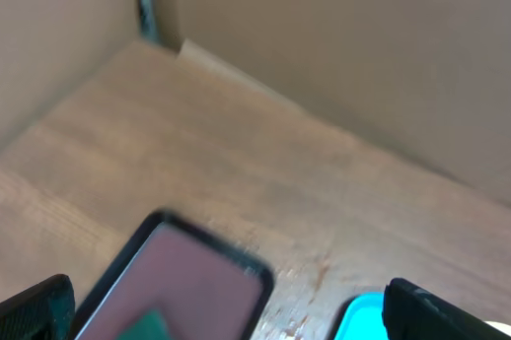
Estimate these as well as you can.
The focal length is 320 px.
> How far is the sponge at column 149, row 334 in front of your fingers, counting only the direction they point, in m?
Estimated 0.189 m.
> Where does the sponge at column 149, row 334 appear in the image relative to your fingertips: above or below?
In the image, the sponge at column 149, row 334 is below the fingertips.
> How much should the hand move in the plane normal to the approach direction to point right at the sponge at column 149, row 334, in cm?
Move 9.5 cm to the left and 26.3 cm down.
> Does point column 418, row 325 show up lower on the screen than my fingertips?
Yes.
